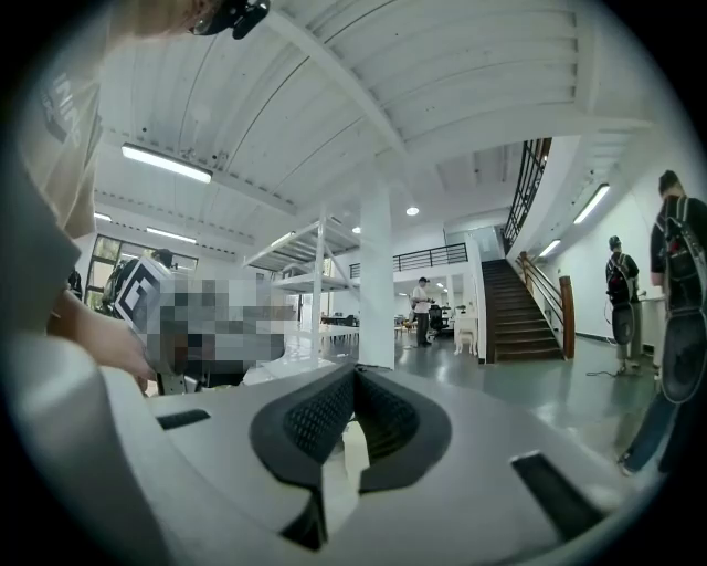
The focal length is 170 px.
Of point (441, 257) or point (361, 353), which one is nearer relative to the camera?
point (361, 353)

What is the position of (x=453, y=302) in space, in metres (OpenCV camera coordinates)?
(4.029, 1.053, 6.078)

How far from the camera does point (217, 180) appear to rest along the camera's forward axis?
64.92 inches

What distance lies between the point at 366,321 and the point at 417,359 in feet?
6.99

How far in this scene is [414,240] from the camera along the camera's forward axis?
757.0 cm

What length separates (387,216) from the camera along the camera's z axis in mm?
1633

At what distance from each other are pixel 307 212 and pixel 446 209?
5.89m

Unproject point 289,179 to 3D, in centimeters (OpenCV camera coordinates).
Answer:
(-88.7, -135.5, 206.7)

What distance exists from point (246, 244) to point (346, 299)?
216.68 inches

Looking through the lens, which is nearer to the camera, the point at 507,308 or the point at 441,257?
the point at 507,308

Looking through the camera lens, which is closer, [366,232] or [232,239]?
[366,232]

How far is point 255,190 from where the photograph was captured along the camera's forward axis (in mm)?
2100

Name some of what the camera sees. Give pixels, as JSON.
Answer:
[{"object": "white ribbed ceiling", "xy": [442, 79]}]

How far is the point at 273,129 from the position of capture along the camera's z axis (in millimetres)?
1288

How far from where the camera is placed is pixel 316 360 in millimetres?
1054

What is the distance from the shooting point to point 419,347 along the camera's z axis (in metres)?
3.88

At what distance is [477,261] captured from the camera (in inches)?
99.84

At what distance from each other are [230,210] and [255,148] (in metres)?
1.69
